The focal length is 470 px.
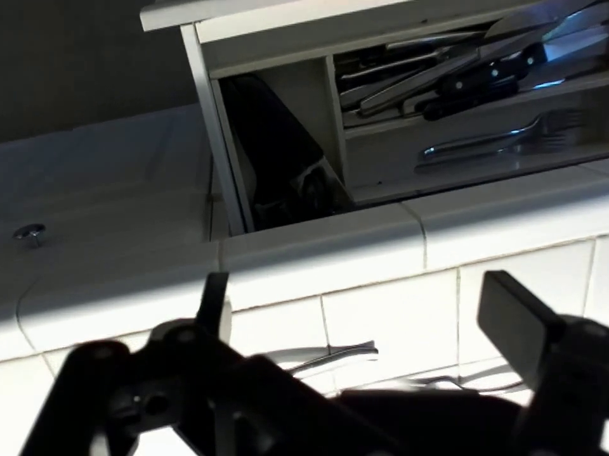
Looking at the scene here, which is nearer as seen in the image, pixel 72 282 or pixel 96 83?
pixel 72 282

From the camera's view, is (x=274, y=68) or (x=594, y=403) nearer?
(x=594, y=403)

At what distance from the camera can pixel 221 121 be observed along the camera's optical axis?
1.433 feet

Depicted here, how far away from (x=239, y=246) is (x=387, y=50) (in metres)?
0.228

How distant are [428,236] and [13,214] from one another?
50.1 cm

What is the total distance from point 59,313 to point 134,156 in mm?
444

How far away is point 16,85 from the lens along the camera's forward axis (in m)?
1.061

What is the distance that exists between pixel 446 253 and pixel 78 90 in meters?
1.029

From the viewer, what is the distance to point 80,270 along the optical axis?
0.377m

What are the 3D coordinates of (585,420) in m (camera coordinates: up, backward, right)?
(-0.033, -0.083, 0.048)

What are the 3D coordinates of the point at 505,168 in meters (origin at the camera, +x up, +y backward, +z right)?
(0.064, -0.524, 0.218)

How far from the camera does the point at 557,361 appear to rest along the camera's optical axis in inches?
3.98

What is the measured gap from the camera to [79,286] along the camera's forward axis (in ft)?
1.140

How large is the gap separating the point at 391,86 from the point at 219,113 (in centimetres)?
16.5

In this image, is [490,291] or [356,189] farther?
[356,189]

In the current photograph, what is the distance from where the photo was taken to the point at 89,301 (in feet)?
1.121

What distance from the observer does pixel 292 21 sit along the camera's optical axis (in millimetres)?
367

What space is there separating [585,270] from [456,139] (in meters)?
0.190

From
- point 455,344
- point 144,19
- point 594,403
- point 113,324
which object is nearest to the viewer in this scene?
point 594,403

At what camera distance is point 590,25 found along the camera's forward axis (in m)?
0.473

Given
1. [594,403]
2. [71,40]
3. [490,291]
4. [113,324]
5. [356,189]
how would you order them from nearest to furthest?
[594,403] < [490,291] < [113,324] < [356,189] < [71,40]

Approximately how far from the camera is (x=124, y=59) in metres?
1.071

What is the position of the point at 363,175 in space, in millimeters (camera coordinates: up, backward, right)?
(57, -510, 63)
